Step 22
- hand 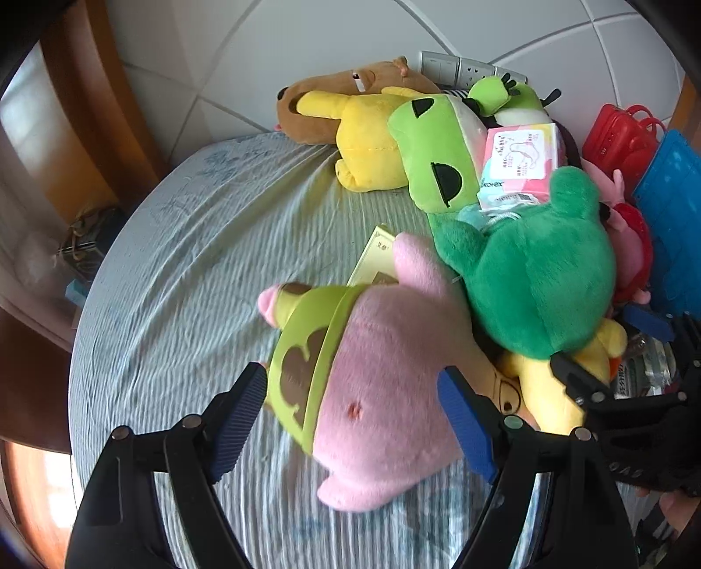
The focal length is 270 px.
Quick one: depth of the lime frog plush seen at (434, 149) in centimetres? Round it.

21 cm

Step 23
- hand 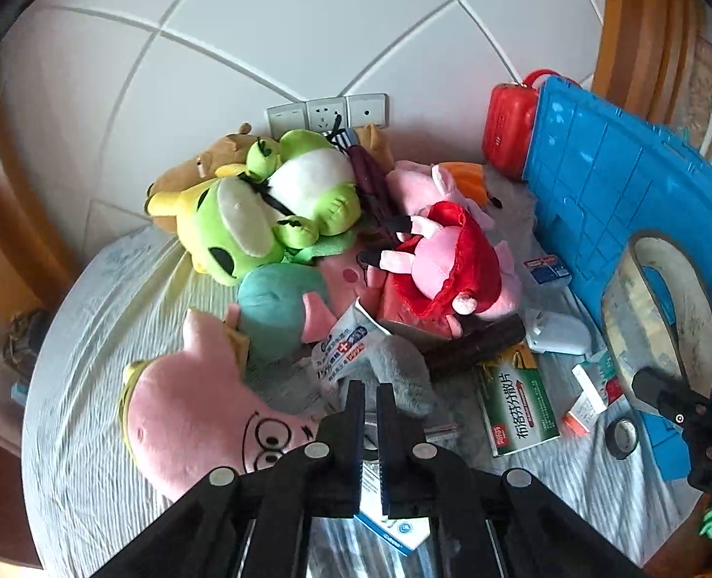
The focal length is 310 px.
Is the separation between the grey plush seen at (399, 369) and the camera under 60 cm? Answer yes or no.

yes

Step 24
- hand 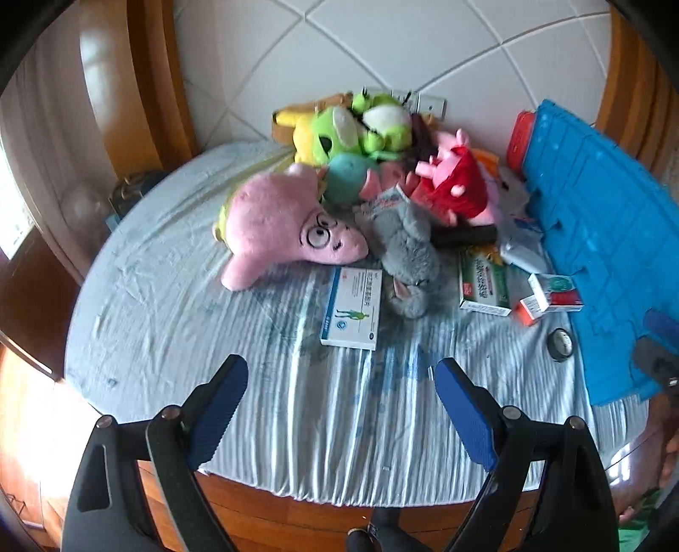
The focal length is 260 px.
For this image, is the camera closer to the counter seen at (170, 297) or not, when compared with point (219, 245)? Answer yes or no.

yes

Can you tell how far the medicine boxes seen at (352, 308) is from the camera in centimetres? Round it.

35 cm

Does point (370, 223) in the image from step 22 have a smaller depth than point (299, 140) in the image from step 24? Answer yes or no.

yes

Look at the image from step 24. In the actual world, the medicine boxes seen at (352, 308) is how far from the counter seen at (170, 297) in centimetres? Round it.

31 cm

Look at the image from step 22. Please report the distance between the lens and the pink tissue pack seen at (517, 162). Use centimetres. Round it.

16 cm

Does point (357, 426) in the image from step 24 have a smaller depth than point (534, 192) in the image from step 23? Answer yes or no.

yes

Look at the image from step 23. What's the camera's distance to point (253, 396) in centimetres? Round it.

27 cm

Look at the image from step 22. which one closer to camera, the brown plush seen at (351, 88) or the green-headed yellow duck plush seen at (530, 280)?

the green-headed yellow duck plush

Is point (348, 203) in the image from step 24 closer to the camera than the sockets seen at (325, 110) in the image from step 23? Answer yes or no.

yes

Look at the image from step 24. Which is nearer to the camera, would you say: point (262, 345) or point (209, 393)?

point (209, 393)

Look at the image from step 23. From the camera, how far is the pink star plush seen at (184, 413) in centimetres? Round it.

21 cm

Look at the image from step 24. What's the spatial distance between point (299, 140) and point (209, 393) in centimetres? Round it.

61 cm

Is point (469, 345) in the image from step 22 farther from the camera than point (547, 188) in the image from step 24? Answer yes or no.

no

